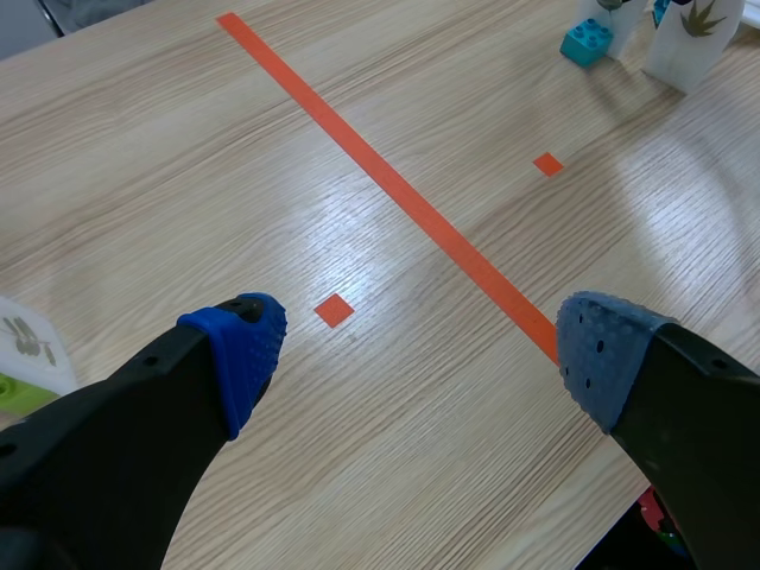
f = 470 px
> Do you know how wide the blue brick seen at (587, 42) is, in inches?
It's about 1.5 in across.
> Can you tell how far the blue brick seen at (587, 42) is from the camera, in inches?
It's 16.4 in away.
